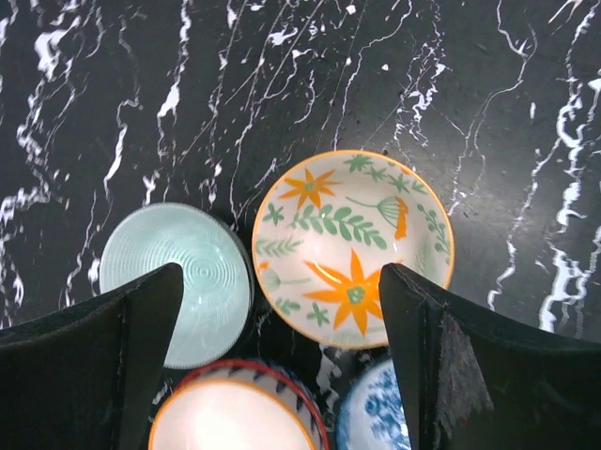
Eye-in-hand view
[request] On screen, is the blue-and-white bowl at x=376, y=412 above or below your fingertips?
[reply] Below
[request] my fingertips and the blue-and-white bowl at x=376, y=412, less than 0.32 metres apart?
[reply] Yep
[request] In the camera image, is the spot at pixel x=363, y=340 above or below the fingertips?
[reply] Below
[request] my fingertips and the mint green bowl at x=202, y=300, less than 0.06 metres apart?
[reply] Nope
